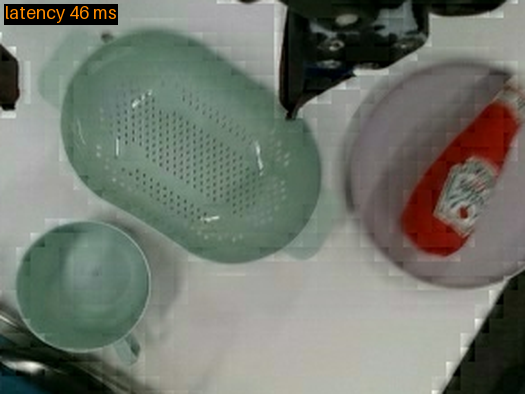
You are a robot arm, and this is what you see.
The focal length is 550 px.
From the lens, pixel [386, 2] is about 0.103 m away.
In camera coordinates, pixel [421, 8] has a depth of 0.099 m.
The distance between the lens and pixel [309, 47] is 0.114 m.
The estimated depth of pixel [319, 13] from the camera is 0.100 m.
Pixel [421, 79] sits 0.541 m from the camera.
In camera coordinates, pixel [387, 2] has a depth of 0.103 m.
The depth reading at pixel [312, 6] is 0.097 m.
